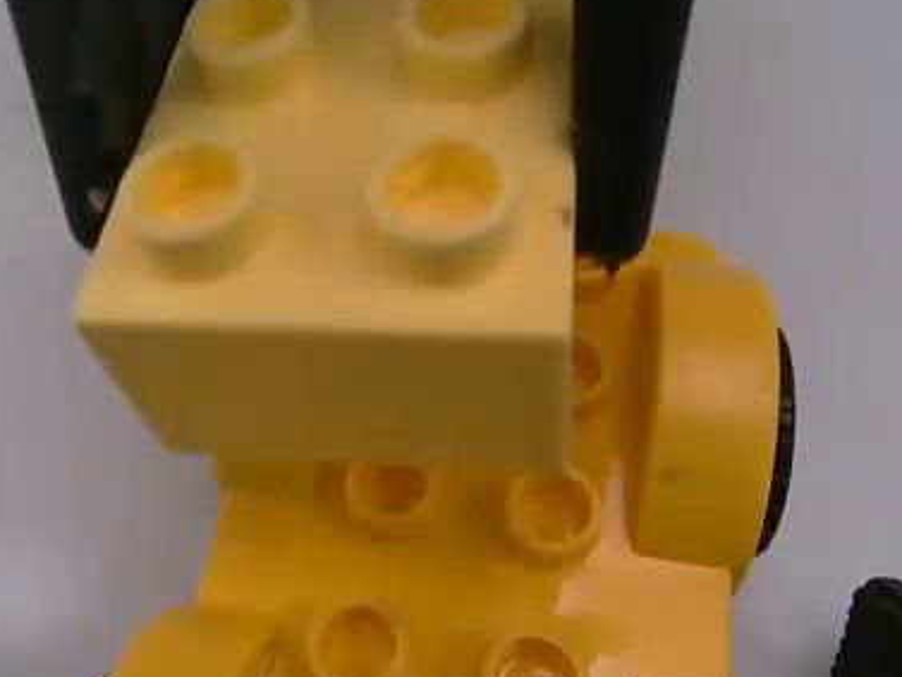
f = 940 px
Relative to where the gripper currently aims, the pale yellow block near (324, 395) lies 0.2 inches to the left and 1.5 inches up.
